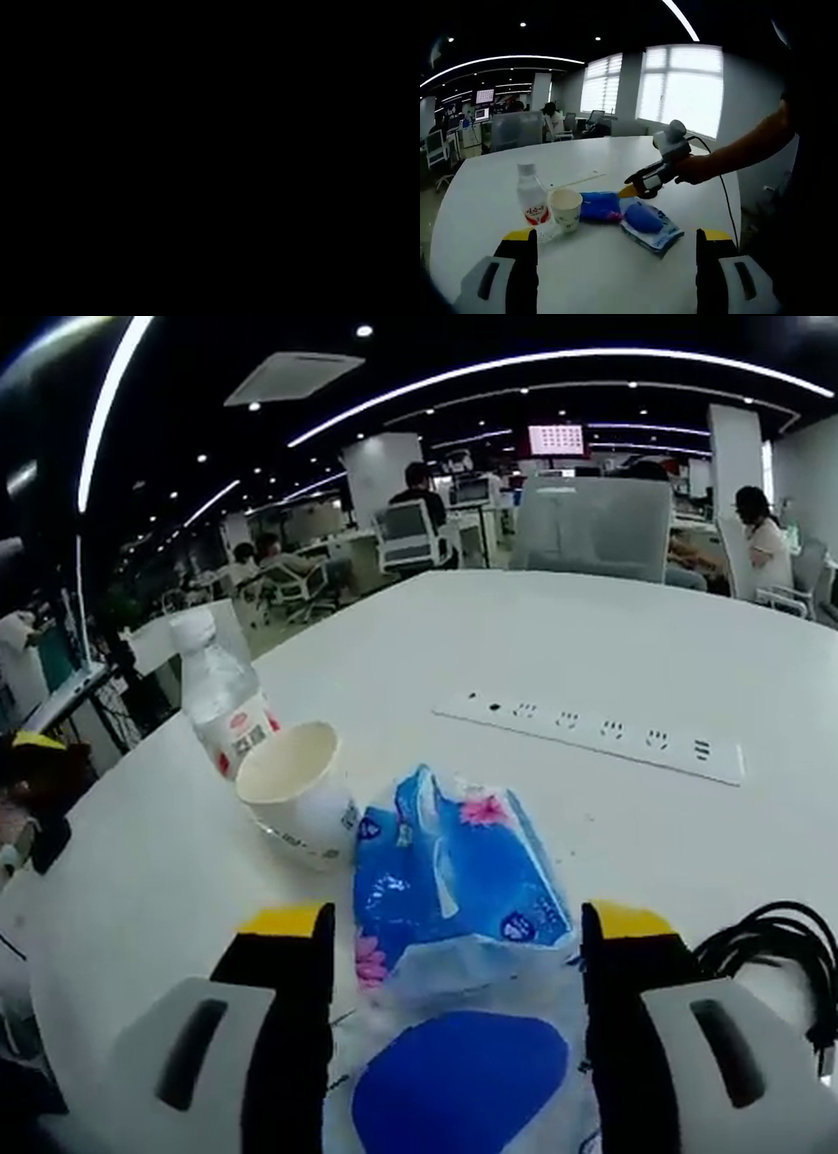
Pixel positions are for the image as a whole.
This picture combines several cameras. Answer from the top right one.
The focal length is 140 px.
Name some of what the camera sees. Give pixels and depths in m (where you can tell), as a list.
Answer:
- white table [616,275]: 0.193 m
- blue-and-white packet [645,220]: 0.325 m
- white paper cup [565,208]
- clear water bottle [531,196]
- blue tissue pack [601,205]: 0.341 m

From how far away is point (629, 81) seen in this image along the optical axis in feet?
8.685

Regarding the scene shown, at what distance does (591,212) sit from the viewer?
1.063 feet

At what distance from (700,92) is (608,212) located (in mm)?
2300

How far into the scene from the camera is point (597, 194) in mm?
370

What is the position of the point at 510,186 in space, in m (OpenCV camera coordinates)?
(-0.425, 0.087, 0.372)

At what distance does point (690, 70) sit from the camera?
69.91 inches

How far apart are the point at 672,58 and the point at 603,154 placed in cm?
244.1

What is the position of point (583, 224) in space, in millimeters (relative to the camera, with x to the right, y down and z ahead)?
(-105, 149, 305)

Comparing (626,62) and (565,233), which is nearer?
(565,233)

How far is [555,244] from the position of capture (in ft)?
0.768

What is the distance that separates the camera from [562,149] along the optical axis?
76.5 centimetres

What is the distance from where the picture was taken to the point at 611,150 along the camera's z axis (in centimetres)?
81.0

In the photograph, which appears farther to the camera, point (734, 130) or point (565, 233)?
point (734, 130)

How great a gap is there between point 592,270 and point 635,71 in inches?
124.19

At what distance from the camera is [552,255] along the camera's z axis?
206mm

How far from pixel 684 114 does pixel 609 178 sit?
2.101 metres
